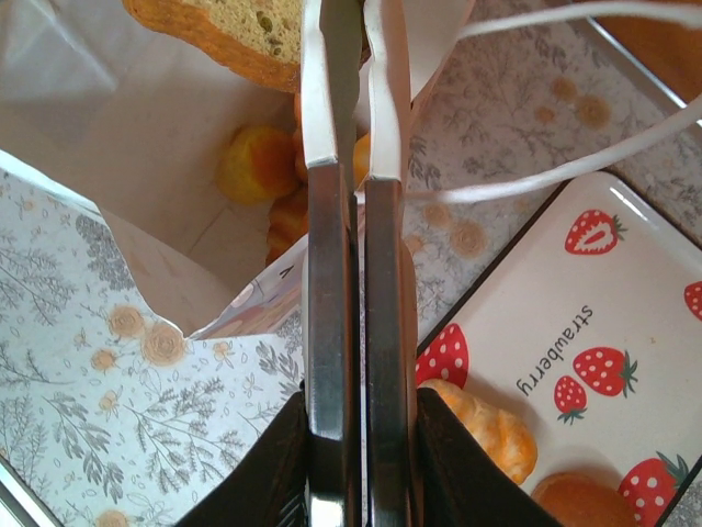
Distance from camera: which is greater, the brown bread slice at pixel x=224, y=31 or the spot at x=370, y=425?
Answer:
The brown bread slice at pixel x=224, y=31 is further.
